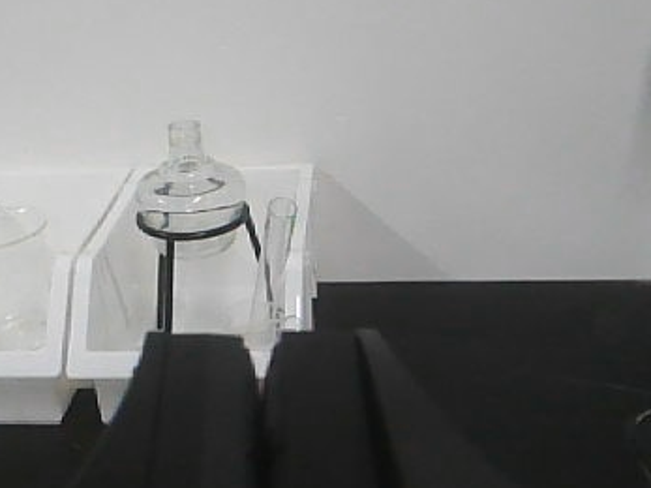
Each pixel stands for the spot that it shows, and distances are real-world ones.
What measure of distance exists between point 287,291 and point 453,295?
0.233m

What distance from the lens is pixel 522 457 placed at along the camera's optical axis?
1.967ft

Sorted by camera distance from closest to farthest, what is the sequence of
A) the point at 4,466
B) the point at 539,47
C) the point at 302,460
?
the point at 302,460 → the point at 4,466 → the point at 539,47

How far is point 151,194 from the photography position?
635mm

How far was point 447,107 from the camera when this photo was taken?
755 mm

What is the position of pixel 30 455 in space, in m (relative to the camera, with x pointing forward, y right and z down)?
(0.608, -0.191, 0.137)

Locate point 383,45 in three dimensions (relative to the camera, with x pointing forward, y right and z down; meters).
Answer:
(0.735, 0.047, -0.159)

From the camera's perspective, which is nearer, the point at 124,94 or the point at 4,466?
the point at 4,466

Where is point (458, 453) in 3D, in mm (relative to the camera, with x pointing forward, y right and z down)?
(90, 12, 19)

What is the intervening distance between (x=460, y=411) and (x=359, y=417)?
56.3cm

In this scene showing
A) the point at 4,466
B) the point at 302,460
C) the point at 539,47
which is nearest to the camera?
the point at 302,460

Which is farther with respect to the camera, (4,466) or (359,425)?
(4,466)

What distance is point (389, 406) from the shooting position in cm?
9.7

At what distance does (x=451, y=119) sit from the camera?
2.490ft

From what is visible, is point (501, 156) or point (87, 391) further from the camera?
point (501, 156)

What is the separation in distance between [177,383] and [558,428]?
0.560m

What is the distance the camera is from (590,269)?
0.809 metres

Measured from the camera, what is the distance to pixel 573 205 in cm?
78.6

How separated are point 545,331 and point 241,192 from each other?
26.5 cm

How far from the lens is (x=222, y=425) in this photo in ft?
0.301

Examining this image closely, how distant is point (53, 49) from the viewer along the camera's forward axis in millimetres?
744

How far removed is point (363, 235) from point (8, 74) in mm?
331

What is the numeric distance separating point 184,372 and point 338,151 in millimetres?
679
